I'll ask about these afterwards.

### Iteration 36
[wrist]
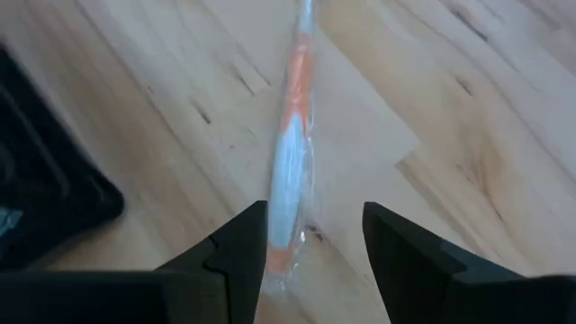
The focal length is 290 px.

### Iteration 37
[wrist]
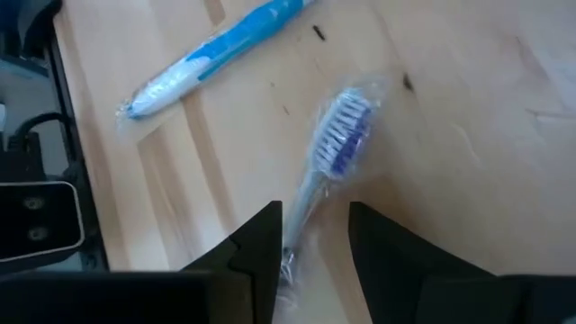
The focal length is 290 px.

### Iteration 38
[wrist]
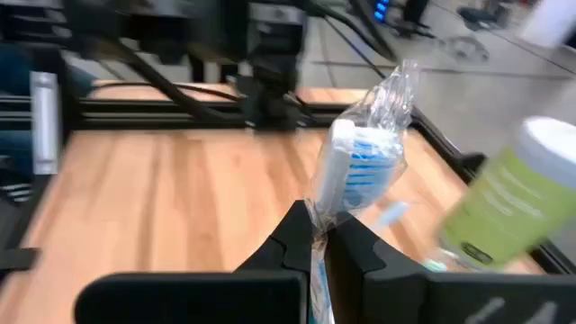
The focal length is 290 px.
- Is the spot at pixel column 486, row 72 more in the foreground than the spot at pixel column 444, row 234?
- no
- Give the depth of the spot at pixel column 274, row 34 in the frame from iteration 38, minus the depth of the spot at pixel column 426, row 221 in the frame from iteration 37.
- 4.2 in
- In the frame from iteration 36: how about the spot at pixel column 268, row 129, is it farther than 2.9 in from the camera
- yes
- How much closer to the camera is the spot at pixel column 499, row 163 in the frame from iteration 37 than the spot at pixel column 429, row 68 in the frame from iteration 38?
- 139.8 in
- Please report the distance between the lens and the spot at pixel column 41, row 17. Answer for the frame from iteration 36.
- around 5.9 in
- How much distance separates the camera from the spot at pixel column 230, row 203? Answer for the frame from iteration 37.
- around 5.4 in
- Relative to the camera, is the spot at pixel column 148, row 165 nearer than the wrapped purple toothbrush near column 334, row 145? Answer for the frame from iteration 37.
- no
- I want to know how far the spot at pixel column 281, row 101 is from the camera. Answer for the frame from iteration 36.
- around 5.9 in
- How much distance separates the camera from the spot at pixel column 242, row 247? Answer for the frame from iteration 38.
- around 15.7 in
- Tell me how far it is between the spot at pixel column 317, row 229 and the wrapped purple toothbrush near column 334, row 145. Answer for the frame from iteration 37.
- around 1.4 in
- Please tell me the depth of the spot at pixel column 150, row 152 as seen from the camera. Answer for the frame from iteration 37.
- around 6.5 in
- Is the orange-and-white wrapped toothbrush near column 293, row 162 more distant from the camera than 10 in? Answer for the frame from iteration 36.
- no
